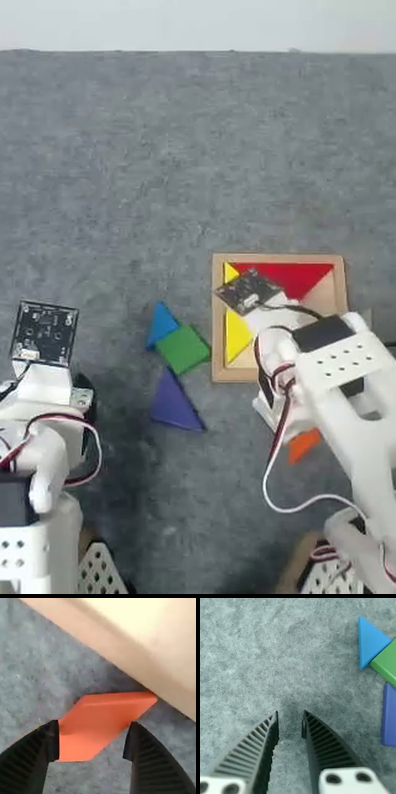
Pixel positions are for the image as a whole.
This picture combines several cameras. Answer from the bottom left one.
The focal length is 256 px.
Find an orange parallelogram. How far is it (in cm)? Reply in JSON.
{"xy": [102, 722], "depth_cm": 12.1}
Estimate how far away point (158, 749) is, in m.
0.106
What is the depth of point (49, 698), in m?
0.127
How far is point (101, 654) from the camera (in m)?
0.107
